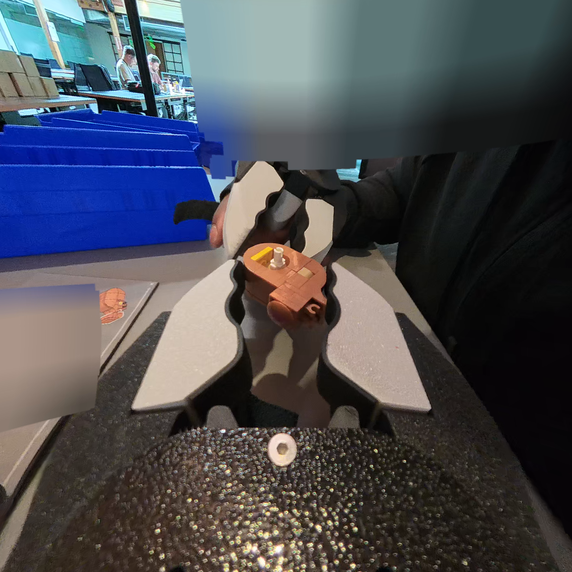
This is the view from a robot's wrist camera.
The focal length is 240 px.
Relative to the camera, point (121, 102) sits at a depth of 322.1 cm.
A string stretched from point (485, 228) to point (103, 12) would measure 741.0 cm.
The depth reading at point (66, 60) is 437.6 cm.
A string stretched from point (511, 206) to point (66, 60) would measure 716.6 cm.
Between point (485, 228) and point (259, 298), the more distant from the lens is point (485, 228).
